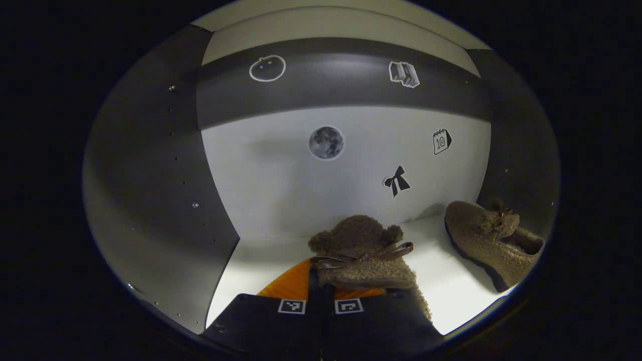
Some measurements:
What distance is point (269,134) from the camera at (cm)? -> Point (269,134) sits about 16 centimetres away.
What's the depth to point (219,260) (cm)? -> Depth: 16 centimetres.
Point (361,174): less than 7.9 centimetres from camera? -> No.
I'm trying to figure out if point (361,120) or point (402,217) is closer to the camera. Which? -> Point (361,120) is nearer.
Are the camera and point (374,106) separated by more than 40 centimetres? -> No.
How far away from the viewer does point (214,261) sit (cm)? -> That's 15 centimetres.
